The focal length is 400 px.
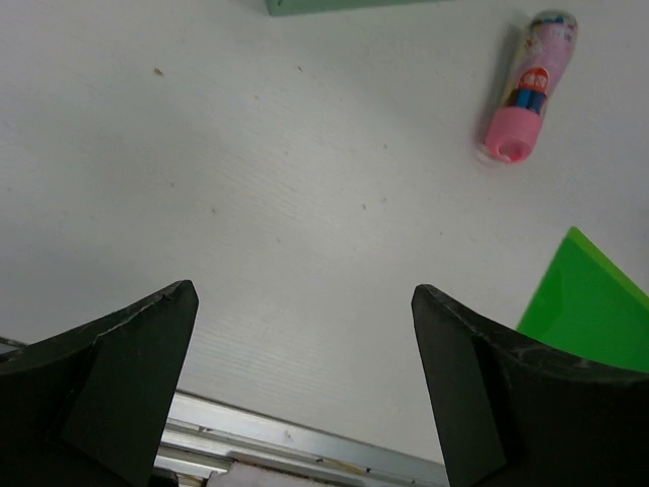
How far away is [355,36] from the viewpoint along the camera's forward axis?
33.1cm

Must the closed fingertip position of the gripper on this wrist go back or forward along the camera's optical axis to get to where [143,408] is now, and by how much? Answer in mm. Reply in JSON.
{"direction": "back", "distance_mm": 40}

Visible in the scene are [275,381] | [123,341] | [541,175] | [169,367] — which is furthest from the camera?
[541,175]

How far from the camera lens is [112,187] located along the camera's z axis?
279 mm

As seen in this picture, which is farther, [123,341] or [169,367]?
[169,367]

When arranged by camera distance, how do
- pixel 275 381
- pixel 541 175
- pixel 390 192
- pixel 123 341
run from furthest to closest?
pixel 541 175 > pixel 390 192 > pixel 275 381 > pixel 123 341

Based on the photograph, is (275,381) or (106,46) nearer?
(106,46)

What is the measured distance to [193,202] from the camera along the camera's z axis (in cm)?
29.7

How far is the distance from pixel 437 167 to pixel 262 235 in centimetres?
17.2

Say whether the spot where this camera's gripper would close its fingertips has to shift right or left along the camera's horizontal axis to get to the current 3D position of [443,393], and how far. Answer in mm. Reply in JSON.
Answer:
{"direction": "right", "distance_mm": 42}

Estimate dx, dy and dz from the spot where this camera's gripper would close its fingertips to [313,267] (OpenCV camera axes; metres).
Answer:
(0.003, 0.000, 0.179)

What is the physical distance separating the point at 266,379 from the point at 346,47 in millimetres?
281

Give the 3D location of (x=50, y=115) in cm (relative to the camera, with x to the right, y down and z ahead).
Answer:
(-18.0, -8.9, 26.6)

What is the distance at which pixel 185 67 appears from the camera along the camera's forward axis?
0.954 ft

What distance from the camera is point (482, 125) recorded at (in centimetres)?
37.5

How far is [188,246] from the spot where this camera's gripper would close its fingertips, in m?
0.175

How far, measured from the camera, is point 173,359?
131 millimetres

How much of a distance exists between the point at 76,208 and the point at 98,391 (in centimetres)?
22.8

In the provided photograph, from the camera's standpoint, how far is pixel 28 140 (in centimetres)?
26.2

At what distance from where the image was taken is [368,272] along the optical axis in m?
0.345

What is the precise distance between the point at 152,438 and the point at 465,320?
95mm

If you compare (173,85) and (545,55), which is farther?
(545,55)

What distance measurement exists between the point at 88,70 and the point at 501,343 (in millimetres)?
306

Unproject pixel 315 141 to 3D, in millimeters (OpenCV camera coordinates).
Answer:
(-1, -86, 325)

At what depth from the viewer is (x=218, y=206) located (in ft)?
0.994

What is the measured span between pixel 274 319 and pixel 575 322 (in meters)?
0.328

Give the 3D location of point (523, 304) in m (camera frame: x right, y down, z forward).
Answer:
(0.209, 0.058, 0.399)
